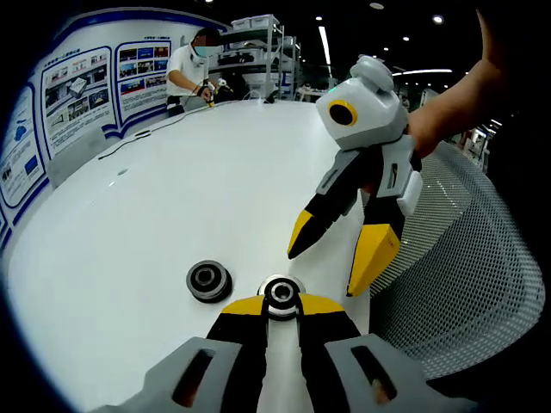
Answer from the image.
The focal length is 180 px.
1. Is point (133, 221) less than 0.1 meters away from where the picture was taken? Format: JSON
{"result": false}
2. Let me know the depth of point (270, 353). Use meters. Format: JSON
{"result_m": 0.120}
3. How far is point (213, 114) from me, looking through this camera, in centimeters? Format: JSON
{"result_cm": 90.5}
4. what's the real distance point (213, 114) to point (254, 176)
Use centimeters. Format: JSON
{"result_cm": 82.4}
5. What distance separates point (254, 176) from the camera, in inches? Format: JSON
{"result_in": 13.2}
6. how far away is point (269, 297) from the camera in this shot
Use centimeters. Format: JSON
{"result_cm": 14.4}
